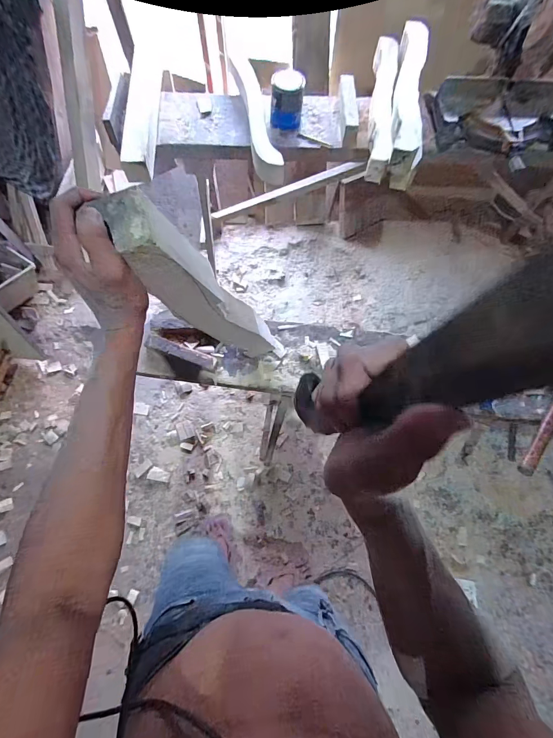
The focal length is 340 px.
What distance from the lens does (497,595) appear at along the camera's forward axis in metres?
1.359

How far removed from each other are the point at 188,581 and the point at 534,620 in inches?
56.58

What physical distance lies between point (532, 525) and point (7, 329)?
7.805ft

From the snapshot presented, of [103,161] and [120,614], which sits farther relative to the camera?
[103,161]

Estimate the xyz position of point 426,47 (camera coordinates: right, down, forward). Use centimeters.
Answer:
(47.5, -102.3, 109.6)

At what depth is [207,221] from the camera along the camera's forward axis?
1417 mm

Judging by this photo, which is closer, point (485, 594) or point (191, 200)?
point (485, 594)

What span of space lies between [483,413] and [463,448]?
2.439 ft

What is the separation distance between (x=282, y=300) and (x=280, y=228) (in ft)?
1.475

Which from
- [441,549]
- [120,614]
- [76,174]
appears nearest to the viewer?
[120,614]

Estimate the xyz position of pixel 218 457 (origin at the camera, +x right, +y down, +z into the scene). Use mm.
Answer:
(-257, 388, 1518)

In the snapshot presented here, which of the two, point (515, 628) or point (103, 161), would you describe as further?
point (103, 161)

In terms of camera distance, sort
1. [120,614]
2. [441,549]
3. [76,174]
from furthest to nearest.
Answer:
[76,174], [441,549], [120,614]

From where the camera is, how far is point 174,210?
5.707 feet

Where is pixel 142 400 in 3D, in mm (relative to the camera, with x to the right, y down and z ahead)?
(-607, 144, 1564)

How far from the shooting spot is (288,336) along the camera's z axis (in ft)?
3.230

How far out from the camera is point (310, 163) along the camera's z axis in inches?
65.22

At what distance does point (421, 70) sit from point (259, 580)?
1.838 m

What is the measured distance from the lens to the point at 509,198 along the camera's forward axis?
4.057ft

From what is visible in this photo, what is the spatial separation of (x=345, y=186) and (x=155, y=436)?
1.562 m

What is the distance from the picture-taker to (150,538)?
139.7 cm

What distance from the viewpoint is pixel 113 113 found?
3.695ft

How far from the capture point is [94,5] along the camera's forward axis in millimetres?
1500
